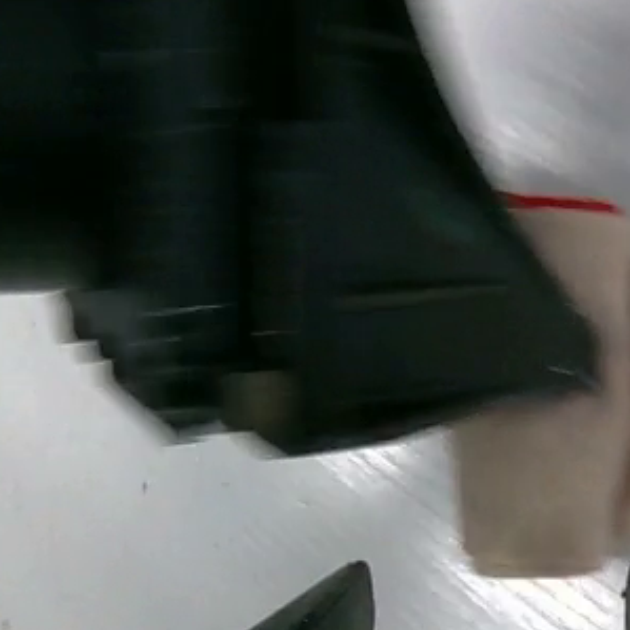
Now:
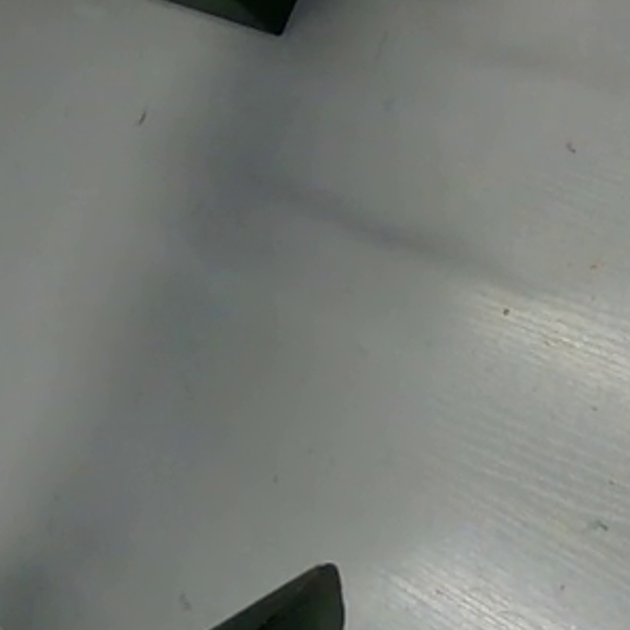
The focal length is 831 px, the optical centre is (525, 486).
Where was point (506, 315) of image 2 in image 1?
hidden
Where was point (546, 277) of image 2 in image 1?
hidden
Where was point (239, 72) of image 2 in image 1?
out of view
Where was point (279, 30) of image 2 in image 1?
out of view
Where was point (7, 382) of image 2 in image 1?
out of view
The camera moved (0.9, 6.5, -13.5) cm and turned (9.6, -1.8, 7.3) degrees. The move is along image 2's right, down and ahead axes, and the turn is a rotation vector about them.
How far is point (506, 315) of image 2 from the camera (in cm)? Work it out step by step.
Same point in image 1: hidden, so can't triangulate
Depth ≈ 36.3 cm
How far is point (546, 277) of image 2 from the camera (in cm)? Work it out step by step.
Same point in image 1: hidden, so can't triangulate
Depth ≈ 35.7 cm
